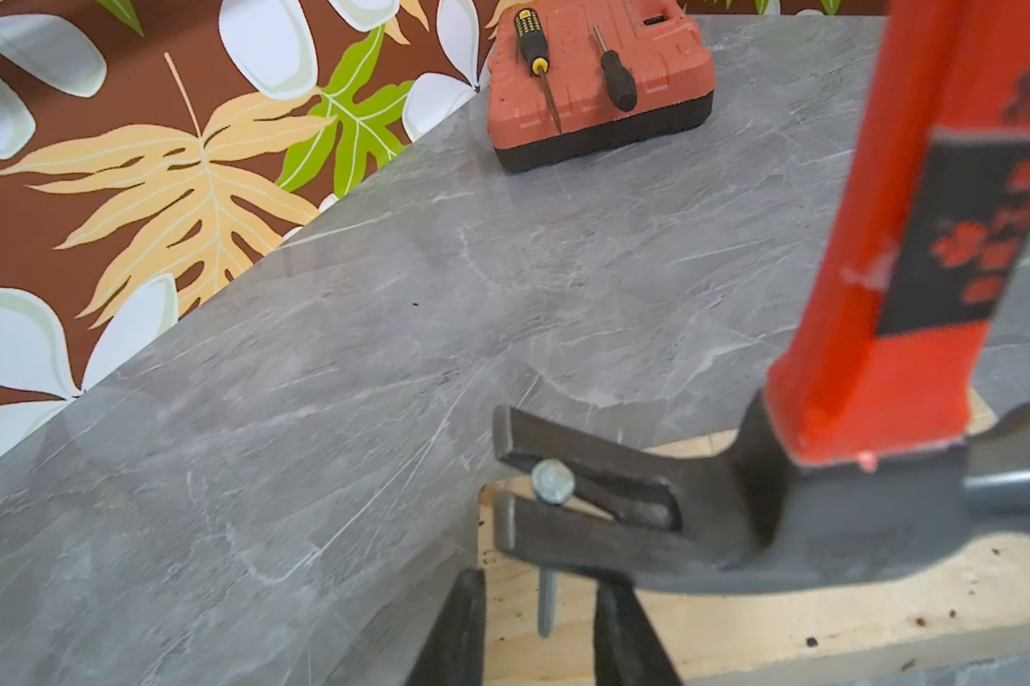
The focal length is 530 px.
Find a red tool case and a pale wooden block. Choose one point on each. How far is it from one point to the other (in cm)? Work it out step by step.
Red tool case: pixel (631, 5), depth ≈ 52.4 cm
Pale wooden block: pixel (1021, 594), depth ≈ 16.5 cm
Gap across the image ≈ 36.2 cm
Depth gap = 52.4 − 16.5 = 35.9 cm
Distance = √(gap across the image² + depth gap²) = √(36.2² + 35.9²) = 51.0 cm
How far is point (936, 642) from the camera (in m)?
0.168
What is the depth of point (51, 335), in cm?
42.9
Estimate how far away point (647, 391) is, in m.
0.291
